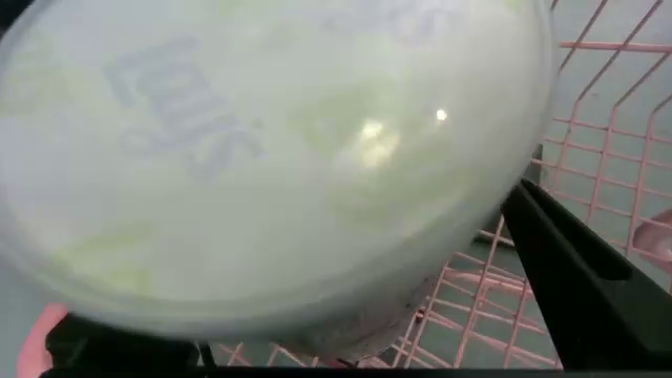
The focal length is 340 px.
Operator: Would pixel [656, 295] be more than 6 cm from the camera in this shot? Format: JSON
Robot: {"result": true}
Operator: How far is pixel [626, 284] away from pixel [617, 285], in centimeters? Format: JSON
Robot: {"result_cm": 0.2}
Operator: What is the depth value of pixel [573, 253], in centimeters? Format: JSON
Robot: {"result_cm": 8.1}
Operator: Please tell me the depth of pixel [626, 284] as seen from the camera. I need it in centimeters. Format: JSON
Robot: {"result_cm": 7.3}
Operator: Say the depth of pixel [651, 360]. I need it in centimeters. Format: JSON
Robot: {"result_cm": 6.1}
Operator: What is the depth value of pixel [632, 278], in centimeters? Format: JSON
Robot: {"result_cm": 7.5}
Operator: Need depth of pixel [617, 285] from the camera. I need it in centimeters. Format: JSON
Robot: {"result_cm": 7.3}
